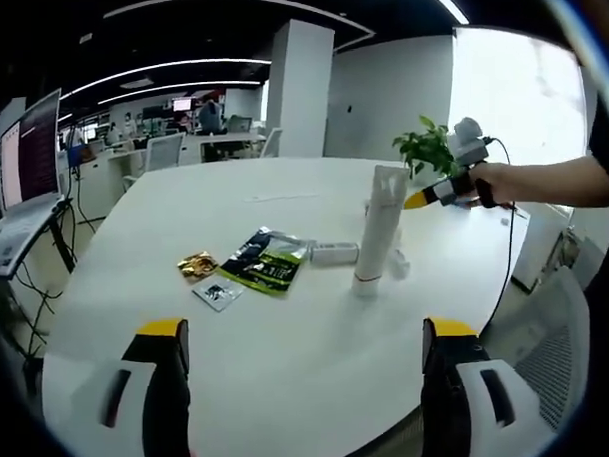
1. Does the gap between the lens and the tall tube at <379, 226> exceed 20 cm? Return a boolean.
true
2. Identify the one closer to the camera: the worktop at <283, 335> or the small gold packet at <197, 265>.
worktop
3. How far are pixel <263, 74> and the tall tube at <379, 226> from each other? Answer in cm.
637.2
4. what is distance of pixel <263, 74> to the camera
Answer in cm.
474.7
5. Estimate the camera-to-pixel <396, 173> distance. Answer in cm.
21.5
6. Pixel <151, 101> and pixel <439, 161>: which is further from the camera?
pixel <151, 101>
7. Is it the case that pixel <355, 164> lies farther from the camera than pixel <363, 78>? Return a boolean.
false
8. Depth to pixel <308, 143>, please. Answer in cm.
297.9
